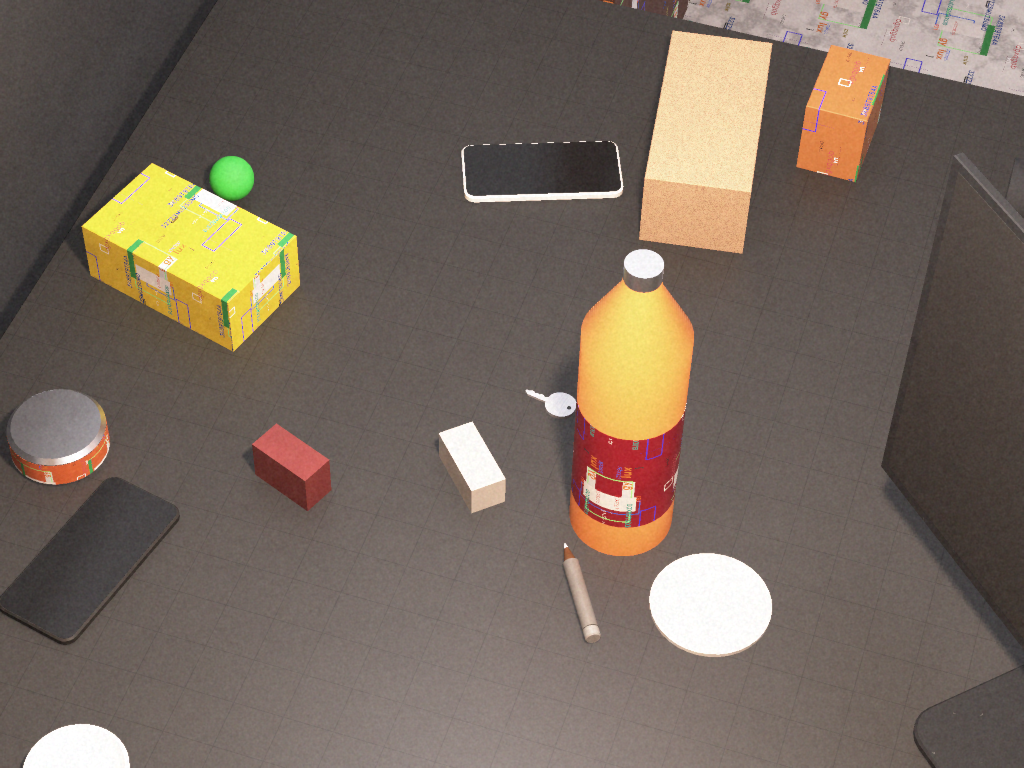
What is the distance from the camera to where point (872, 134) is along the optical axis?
221.1 cm

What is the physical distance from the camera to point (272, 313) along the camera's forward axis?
6.735 feet

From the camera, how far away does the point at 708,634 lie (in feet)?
5.995

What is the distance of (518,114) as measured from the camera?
2.234 metres

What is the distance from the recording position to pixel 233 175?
2.115m

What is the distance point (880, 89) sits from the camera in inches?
84.98

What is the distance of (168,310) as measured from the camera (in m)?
2.039

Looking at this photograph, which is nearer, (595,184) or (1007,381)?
(1007,381)

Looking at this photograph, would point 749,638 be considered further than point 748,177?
No

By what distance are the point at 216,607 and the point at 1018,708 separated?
2.147ft

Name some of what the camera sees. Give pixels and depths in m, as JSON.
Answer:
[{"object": "can", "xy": [58, 436], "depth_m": 1.909}, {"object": "marker", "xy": [580, 597], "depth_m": 1.837}]

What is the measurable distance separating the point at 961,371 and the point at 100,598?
0.718m

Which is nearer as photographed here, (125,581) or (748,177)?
(125,581)

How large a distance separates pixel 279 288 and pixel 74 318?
0.623ft

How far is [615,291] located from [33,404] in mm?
552

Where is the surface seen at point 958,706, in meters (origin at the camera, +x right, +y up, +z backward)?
(0.356, -0.257, -1.780)

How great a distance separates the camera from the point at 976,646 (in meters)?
1.830

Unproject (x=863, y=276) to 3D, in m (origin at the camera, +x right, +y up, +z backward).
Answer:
(0.330, 0.101, -2.098)
